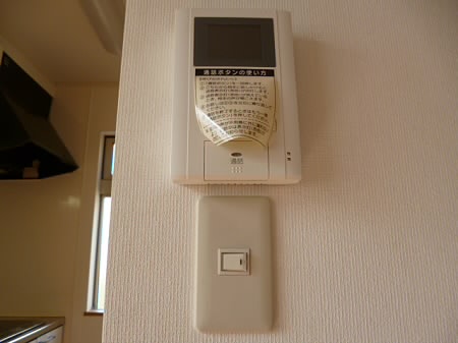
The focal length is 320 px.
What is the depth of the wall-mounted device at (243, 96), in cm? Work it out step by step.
Edges: (235, 9), (235, 183)
Physical size ~ 17.0 cm
Apparent size = 183 - 9 = 174 px
Distance = focal length * physical size / apparent size = 320 * 17.0 / 174 = 31.3 cm
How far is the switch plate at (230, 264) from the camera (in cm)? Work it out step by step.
Edges: (235, 196), (234, 333)
Physical size ~ 12.4 cm
Apparent size = sqrt((235 - 234)**2 + (333 - 196)**2) = 137 px
Distance = focal length * physical size / apparent size = 320 * 12.4 / 137 = 29.0 cm
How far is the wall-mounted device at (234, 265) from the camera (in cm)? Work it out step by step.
Edges: (234, 196), (234, 333)
Physical size ~ 12.4 cm
Apparent size = 333 - 196 = 137 px
Distance = focal length * physical size / apparent size = 320 * 12.4 / 137 = 29.0 cm
